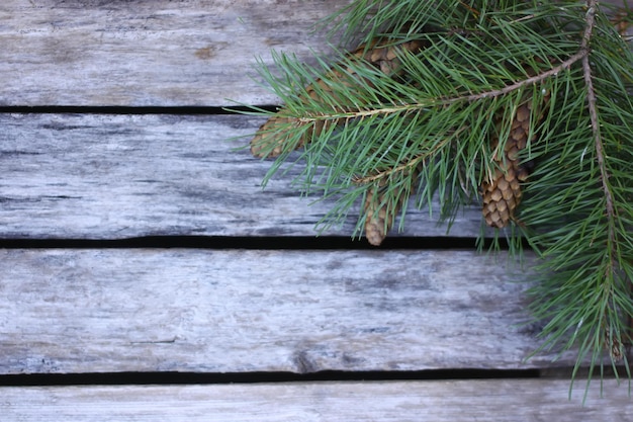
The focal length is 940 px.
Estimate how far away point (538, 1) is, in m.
0.572
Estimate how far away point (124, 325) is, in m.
0.650
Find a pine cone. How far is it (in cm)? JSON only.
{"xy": [364, 53], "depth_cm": 58.7}
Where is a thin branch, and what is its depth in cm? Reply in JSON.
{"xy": [460, 98], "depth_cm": 54.5}
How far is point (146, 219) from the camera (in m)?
0.650
